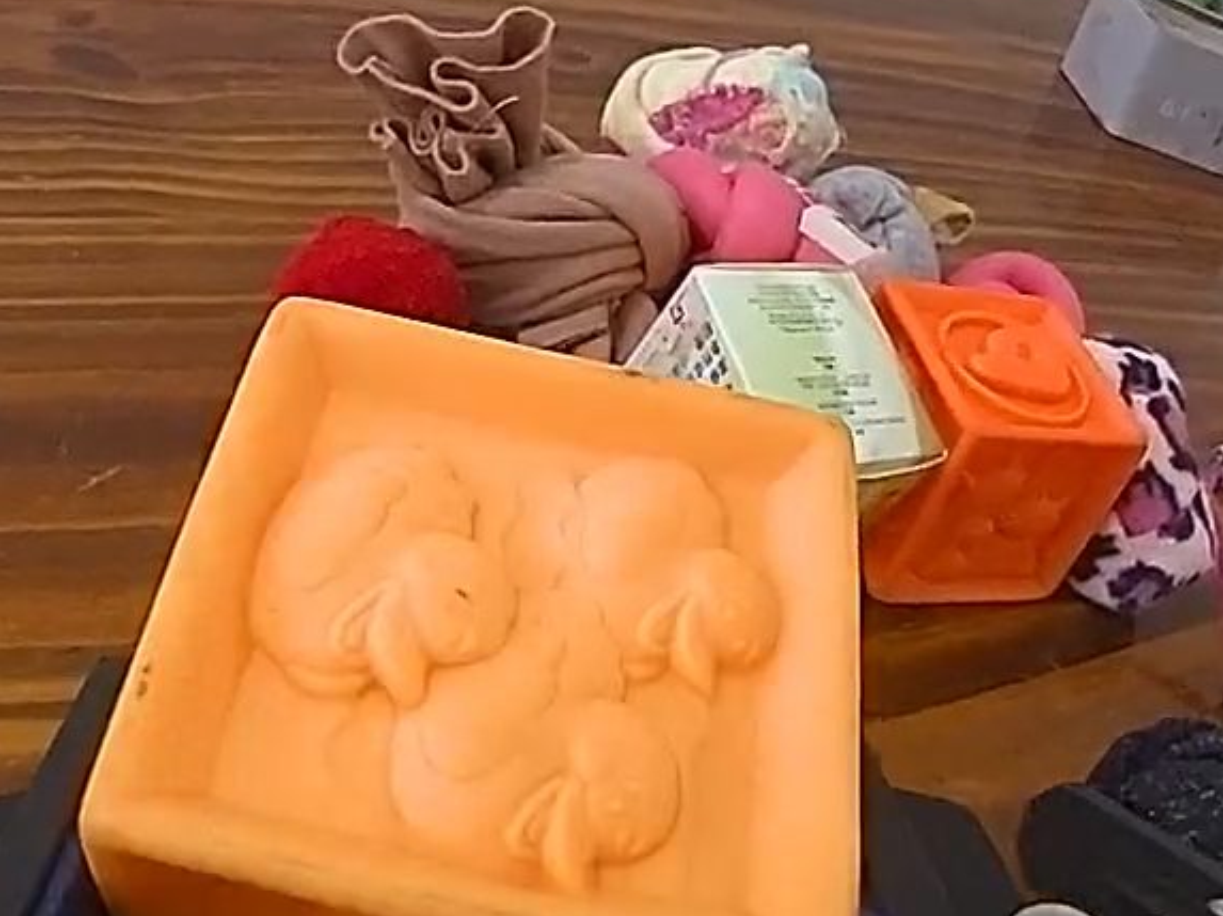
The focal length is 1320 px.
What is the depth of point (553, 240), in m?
0.29
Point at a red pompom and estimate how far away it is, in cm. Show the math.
Position in the image: (359, 261)
Opposite edges: (293, 253), (461, 280)
Size in pixels = sqrt((461 - 293)^2 + (280 - 253)^2) = 170 px
Real size: about 3.6 cm
Distance = focal length * real size / size in pixels = 1320 * 3.6 / 170 = 28.0 cm
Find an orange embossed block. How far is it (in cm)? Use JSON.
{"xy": [479, 754], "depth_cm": 8.8}
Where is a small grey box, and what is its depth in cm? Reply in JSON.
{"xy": [1179, 80], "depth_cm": 53.8}
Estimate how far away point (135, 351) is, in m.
0.29
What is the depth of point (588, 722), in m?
0.09
